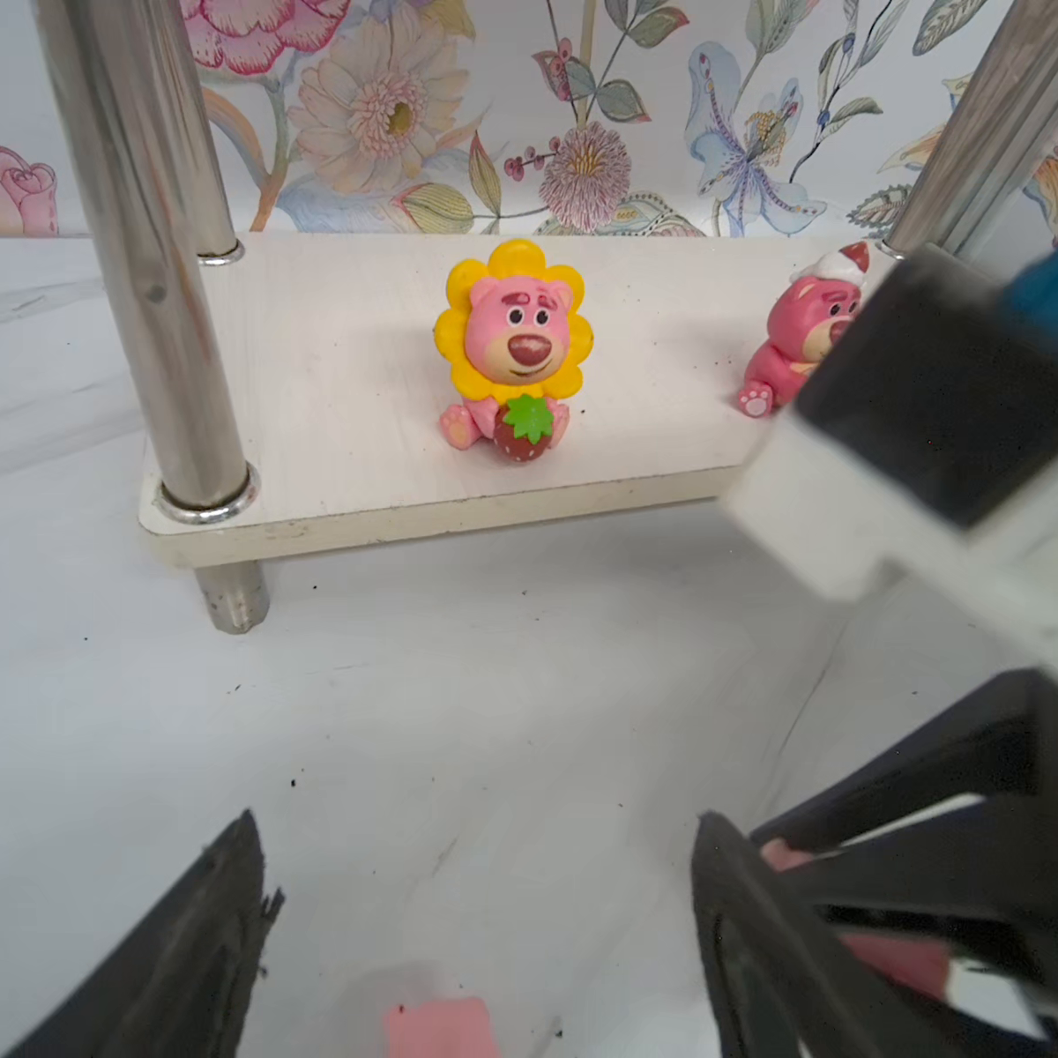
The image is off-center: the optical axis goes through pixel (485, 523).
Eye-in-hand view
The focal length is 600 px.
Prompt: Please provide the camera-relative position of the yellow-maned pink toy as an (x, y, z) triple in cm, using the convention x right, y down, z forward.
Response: 1.2, -5.3, 19.5

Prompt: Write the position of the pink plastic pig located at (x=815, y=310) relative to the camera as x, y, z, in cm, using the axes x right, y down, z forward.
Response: 13.4, -7.6, 23.8

